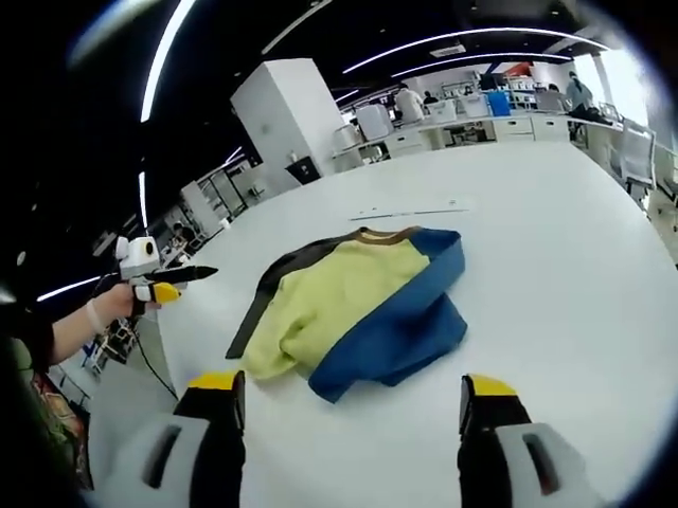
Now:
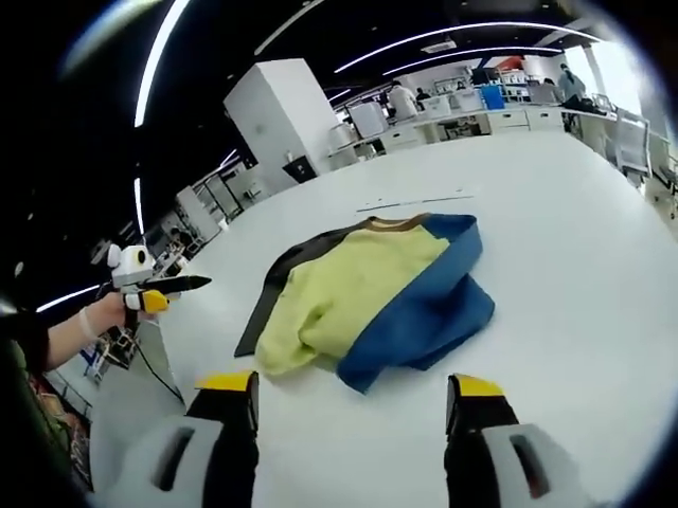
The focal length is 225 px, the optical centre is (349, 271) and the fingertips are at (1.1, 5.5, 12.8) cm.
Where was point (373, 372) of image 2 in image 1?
[343, 385]
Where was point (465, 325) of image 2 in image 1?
[435, 345]
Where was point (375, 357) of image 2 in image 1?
[346, 371]
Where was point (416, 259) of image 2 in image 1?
[396, 276]
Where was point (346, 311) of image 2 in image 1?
[328, 323]
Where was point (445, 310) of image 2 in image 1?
[417, 329]
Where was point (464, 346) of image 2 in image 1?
[432, 366]
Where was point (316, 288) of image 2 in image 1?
[301, 299]
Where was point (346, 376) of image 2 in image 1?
[318, 387]
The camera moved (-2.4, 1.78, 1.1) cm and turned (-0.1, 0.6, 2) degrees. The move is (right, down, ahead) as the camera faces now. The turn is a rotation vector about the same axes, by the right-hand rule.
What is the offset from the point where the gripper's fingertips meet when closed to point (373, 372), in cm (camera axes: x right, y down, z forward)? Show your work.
In image 1: (343, 385)
Lens distortion: too large to triangulate
Depth ≈ 18.0 cm
Right of the camera ≈ 2.1 cm
Down from the camera ≈ 8.7 cm
From the fingertips = (right, down, depth) - fingertips = (2.1, 8.7, 18.0) - (1.1, 5.5, 12.8) = (1.0, 3.2, 5.2) cm
If I closed now, would that point be between the fingertips? no
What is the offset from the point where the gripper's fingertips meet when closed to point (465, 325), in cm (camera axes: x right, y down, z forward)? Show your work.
In image 1: (435, 345)
Lens distortion: too large to triangulate
Depth ≈ 17.6 cm
Right of the camera ≈ 10.2 cm
Down from the camera ≈ 4.7 cm
From the fingertips = (right, down, depth) - fingertips = (10.2, 4.7, 17.6) - (1.1, 5.5, 12.8) = (9.1, -0.8, 4.8) cm
If I closed now, would that point be between the fingertips? no
